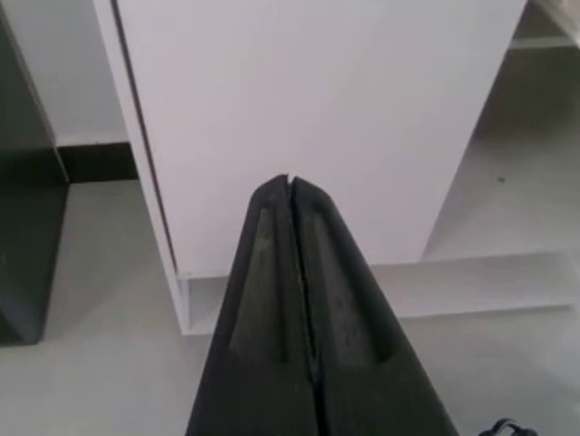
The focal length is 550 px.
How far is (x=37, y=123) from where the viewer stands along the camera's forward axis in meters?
0.72

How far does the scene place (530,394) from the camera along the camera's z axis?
676 millimetres

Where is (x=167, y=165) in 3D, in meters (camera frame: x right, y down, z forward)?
(-0.105, -0.045, 0.463)

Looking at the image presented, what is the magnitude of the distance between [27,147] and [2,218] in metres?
0.13

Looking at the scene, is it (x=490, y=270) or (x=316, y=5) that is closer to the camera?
(x=316, y=5)

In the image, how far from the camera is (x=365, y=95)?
0.43 metres

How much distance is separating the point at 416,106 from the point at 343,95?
0.06 meters

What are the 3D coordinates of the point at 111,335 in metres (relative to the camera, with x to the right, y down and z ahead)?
(-0.229, 0.151, 0.689)

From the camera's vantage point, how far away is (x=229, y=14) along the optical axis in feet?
1.19

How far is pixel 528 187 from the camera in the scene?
2.185 ft

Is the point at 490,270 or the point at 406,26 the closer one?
the point at 406,26

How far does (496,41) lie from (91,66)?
0.51 m

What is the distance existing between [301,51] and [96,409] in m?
0.48

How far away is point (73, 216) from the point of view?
80.2 cm

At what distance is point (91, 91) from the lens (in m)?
0.73

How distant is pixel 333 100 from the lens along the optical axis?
1.404ft

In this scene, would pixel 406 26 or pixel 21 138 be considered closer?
pixel 406 26

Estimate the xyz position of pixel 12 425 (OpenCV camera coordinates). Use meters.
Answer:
(-0.325, 0.243, 0.618)

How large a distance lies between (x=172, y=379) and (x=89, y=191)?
338 millimetres

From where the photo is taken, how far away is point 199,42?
377 millimetres

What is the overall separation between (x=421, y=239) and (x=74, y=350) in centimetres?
44.2
